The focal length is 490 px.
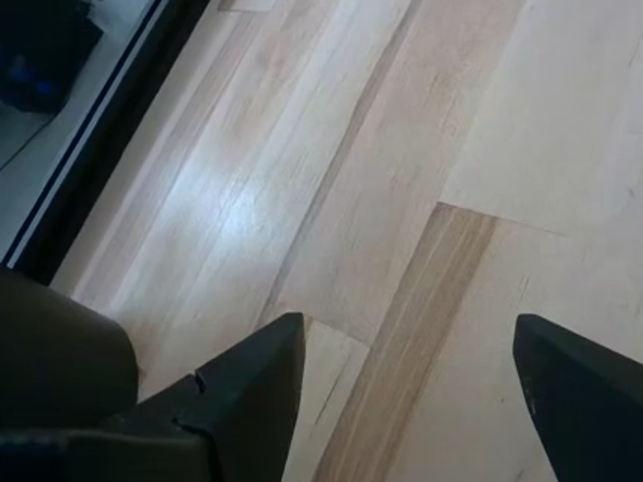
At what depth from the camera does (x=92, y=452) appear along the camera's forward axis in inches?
1.54

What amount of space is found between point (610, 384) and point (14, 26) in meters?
2.626

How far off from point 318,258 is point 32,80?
2.515 m

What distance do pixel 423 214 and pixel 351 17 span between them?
10.9 centimetres

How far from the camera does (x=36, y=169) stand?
2241 millimetres

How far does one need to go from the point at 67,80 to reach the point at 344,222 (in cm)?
255.8

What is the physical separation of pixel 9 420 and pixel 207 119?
5.94 inches

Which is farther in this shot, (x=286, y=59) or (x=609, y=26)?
(x=286, y=59)

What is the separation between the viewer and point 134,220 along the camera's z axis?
9.73 inches

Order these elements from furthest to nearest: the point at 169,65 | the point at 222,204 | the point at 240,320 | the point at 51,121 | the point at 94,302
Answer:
1. the point at 51,121
2. the point at 169,65
3. the point at 94,302
4. the point at 222,204
5. the point at 240,320

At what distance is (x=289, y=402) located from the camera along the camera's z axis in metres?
0.093

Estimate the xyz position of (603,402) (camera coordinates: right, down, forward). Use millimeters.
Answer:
(43, 25, 70)

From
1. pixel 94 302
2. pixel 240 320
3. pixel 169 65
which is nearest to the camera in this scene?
pixel 240 320

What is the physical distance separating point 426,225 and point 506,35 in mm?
77

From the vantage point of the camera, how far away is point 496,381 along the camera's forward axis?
0.432 ft

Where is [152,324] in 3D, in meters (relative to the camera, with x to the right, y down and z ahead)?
(-0.071, 0.035, 0.213)

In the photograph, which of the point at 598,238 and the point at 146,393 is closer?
the point at 598,238

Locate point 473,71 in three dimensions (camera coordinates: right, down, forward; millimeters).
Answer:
(55, -62, 173)

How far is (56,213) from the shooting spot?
10.49 inches

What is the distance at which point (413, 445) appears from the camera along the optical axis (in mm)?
138

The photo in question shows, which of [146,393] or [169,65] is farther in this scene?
[169,65]

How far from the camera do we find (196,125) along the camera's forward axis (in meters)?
0.249

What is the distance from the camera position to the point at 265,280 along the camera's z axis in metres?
0.189
